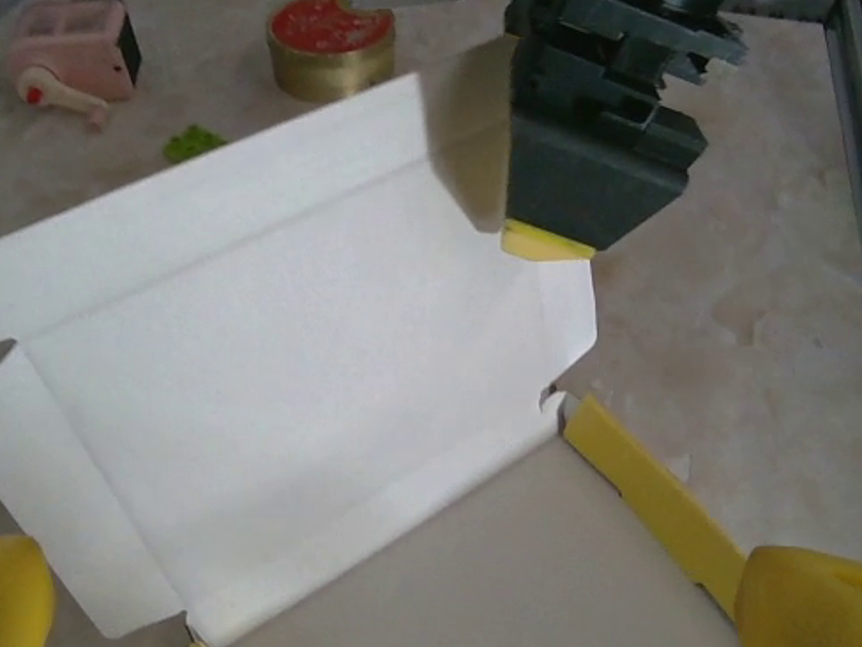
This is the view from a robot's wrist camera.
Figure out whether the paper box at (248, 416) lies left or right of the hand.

left

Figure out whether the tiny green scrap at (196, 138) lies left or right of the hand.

left

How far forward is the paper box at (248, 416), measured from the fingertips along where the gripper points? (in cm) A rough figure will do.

14 cm

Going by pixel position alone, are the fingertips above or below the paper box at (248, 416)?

below

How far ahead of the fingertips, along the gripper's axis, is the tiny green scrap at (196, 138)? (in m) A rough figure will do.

0.42 m

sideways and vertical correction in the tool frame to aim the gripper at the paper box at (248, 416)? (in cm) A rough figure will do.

5 cm to the left, 7 cm down

